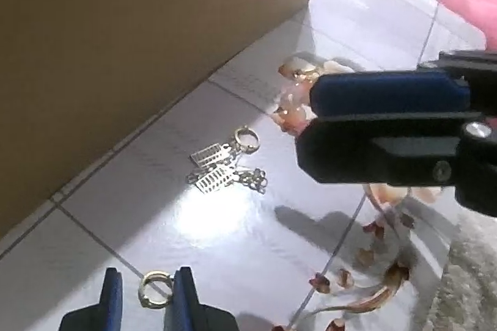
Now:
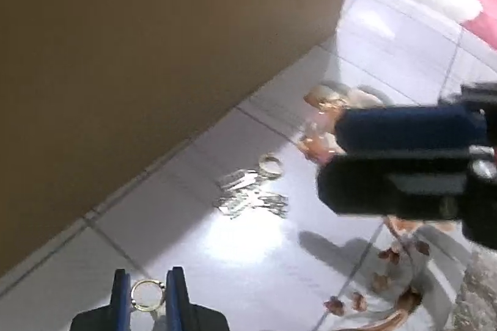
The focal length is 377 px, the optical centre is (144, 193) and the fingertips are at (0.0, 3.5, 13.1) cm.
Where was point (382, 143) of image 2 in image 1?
[368, 107]
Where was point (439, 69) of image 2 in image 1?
[415, 42]
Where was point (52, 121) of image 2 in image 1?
[17, 96]
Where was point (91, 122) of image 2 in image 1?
[57, 97]
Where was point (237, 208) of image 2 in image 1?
[213, 183]
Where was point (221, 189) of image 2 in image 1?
[196, 165]
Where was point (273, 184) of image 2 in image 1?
[249, 158]
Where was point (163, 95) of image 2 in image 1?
[133, 67]
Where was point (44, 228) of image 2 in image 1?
[11, 214]
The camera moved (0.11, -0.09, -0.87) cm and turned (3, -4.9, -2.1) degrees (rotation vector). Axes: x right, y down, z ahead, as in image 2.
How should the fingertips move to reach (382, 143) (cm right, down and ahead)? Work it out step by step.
Match in image 1: (368, 107)
Lens distortion: too large to triangulate
Estimated depth ≈ 11.2 cm
Right of the camera ≈ 8.4 cm
Down from the camera ≈ -1.8 cm
From the fingertips = (right, down, depth) - fingertips = (8.4, -1.8, 11.2) - (0.0, 3.5, 13.1) = (8.4, -5.3, -1.9) cm
Between the fingers? no
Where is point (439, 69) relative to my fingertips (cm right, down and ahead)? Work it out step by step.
Match in image 1: (415, 42)
Lens distortion: too large to triangulate
Estimated depth ≈ 20.8 cm
Right of the camera ≈ 22.3 cm
Down from the camera ≈ -9.4 cm
From the fingertips = (right, down, depth) - fingertips = (22.3, -9.4, 20.8) - (0.0, 3.5, 13.1) = (22.3, -12.9, 7.7) cm
Between the fingers? no
